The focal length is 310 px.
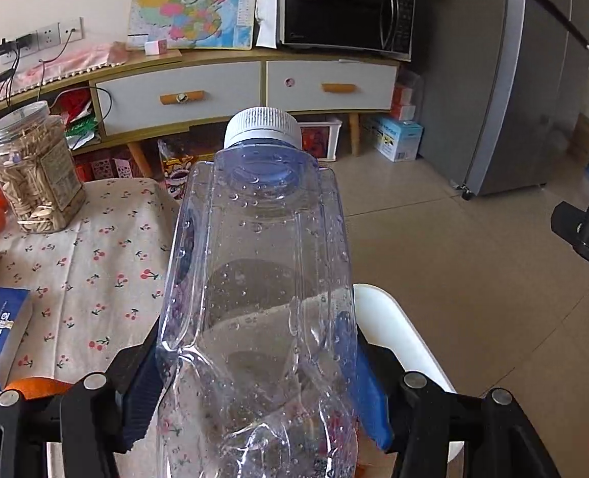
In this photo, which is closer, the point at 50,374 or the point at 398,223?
the point at 50,374

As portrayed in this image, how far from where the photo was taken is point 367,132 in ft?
4.21

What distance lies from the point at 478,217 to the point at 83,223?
43.90 inches

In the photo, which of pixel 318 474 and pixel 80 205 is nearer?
pixel 318 474

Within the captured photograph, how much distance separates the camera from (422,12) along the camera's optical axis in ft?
2.94

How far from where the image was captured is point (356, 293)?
13.92 inches

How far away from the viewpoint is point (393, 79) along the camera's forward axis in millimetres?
977

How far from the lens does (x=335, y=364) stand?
8.8 centimetres

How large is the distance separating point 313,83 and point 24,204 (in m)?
0.86

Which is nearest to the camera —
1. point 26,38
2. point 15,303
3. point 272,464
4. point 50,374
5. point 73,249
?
point 272,464

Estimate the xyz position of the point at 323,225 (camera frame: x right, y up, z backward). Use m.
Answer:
(0.010, 0.004, -0.102)

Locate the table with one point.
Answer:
(98,261)

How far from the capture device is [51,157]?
0.896 ft

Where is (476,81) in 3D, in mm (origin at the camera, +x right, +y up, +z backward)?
(626, 518, -828)

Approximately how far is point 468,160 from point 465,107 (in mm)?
187

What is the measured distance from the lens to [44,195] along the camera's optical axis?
282mm

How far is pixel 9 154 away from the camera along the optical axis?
0.758 feet

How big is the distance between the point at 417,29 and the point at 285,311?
1.30m
